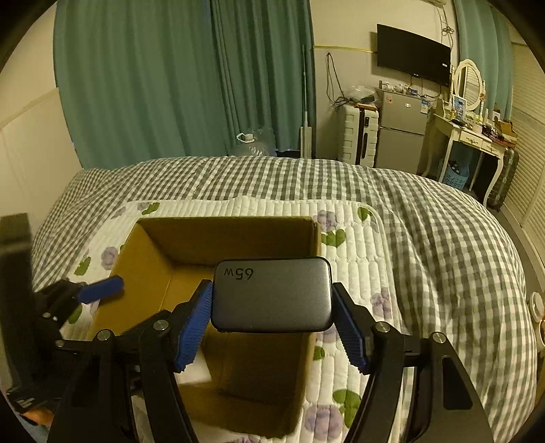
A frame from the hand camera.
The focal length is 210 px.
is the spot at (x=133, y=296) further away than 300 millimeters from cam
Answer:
No
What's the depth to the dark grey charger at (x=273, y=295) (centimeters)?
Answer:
Around 10.2 centimeters.
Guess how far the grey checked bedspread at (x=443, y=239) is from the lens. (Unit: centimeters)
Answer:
Estimated at 21.7 centimeters.
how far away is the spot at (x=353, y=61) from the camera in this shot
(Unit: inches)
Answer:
It's 50.4 inches away.
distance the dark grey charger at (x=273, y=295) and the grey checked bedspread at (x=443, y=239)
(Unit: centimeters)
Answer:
That's roughly 26.2 centimeters.
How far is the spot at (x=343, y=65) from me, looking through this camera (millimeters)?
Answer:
Maybe 1342 millimeters.
